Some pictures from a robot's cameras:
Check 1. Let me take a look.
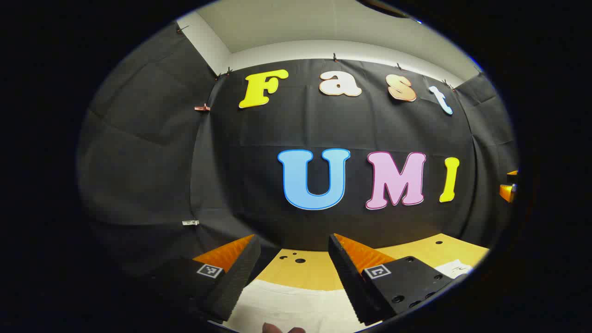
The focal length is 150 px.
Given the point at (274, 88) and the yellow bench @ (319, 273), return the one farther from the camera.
point at (274, 88)
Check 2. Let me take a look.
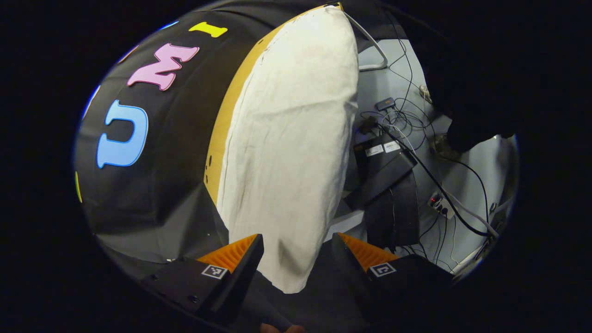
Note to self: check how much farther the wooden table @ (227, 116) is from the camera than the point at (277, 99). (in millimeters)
292
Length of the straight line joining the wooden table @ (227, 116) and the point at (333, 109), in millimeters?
503
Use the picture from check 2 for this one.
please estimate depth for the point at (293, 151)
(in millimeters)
177
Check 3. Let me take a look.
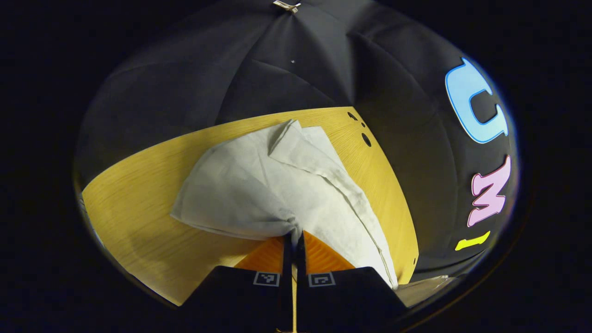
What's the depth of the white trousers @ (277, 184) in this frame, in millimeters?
146
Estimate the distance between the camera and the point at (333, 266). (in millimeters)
70
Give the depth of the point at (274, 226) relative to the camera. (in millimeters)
117
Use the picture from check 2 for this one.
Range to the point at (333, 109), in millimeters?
142
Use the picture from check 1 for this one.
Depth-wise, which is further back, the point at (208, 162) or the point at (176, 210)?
point at (208, 162)
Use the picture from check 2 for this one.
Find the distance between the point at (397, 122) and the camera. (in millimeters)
672
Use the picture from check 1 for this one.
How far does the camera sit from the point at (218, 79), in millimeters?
726
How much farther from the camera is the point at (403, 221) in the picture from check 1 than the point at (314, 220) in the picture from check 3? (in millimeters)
397
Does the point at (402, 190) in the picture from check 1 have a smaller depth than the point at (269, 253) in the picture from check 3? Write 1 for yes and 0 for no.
0
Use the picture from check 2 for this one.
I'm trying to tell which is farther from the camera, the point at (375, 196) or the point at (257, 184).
point at (375, 196)
